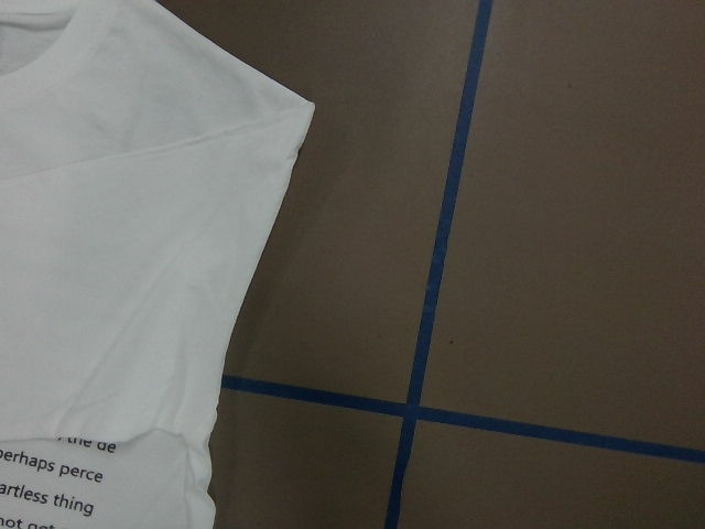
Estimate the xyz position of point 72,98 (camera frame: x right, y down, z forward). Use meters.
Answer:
(-0.208, -0.121, 0.374)

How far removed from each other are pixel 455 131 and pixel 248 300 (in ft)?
0.66

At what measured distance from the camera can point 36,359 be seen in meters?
0.37

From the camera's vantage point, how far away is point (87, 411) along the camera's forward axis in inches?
14.67

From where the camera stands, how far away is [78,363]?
37.2 cm

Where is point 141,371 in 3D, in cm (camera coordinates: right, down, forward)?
(-15.6, 8.0, 37.5)

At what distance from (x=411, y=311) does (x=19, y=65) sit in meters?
0.34

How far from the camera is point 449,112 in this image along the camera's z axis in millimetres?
386

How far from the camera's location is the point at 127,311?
0.38 metres

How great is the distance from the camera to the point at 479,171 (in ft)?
1.27

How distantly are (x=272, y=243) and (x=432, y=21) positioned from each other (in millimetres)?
206

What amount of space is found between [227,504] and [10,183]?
0.937ft

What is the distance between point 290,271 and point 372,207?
0.257 ft

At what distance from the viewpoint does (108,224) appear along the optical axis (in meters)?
0.38

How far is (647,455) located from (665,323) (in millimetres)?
103

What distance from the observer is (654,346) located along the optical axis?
39.3cm

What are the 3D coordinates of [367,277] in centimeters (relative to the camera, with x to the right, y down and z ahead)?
(1.0, 1.1, 38.3)

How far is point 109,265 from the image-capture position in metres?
0.38
